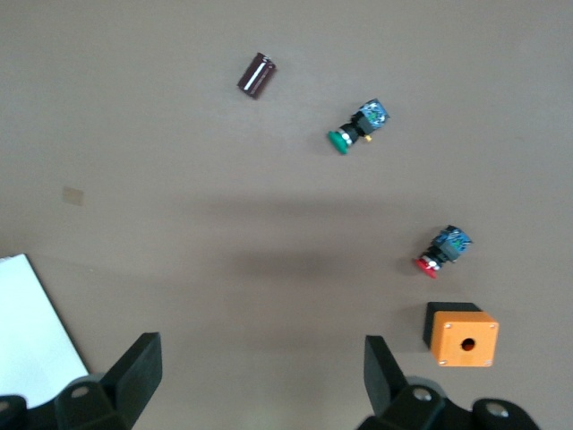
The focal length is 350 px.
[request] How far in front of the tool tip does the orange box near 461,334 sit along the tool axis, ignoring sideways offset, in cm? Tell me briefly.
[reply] 30.7 cm or so.
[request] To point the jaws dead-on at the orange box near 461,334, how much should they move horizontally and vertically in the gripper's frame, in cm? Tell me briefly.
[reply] Move the gripper 25.9 cm right and 14.4 cm down.
